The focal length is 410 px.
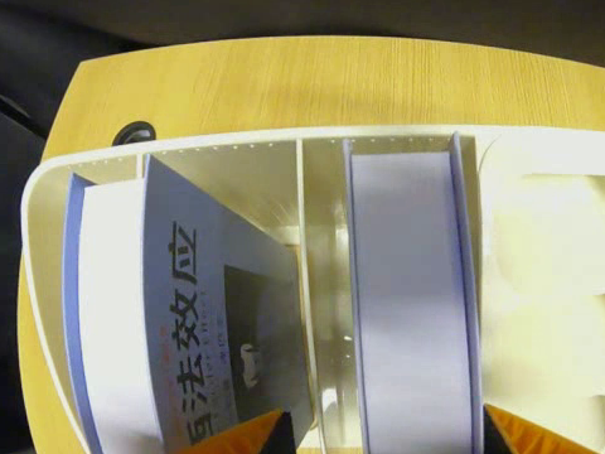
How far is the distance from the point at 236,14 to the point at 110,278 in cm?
38.5

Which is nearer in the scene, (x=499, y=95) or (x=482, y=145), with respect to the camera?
(x=482, y=145)

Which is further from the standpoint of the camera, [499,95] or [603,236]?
[499,95]

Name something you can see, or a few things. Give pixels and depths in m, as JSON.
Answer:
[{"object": "white bookshelf", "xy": [567, 232], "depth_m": 0.158}, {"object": "upright book", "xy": [410, 320], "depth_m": 0.102}, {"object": "wooden table", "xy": [391, 75], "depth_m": 0.388}]

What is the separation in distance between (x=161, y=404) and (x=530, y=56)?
1.608 ft

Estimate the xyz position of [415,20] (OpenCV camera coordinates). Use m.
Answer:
(0.106, -0.251, 0.360)

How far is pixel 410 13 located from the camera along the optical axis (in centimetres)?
34.8

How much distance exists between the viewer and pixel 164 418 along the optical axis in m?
0.10

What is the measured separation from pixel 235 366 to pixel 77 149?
1.278 feet

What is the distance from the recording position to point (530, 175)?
0.16 meters

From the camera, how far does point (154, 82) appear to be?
1.398ft

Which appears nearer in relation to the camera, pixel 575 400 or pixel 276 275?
pixel 575 400

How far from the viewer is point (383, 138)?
0.558ft

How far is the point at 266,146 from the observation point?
18.1 cm

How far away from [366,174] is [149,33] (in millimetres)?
451

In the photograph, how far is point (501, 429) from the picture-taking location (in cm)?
10.3

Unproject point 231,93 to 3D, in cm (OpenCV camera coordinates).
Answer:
(-8.2, -16.1, 40.7)

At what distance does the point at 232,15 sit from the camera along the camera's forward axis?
38.2 cm
